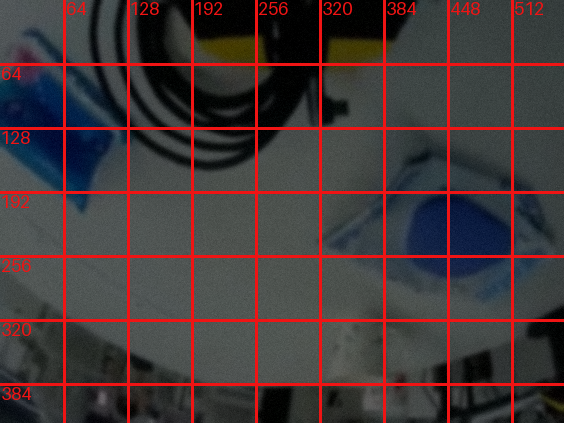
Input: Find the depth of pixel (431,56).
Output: around 11.9 cm
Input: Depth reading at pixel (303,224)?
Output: around 22.5 cm
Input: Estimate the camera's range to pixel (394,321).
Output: around 33.9 cm
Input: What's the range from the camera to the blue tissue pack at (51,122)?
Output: around 16.2 cm
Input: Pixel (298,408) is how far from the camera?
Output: around 355.8 cm
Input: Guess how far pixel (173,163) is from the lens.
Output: around 19.9 cm
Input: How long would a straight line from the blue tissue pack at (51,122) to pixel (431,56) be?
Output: around 24.8 cm
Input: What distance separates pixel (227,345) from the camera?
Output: around 50.0 cm
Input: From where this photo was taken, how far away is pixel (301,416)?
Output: around 352.1 cm
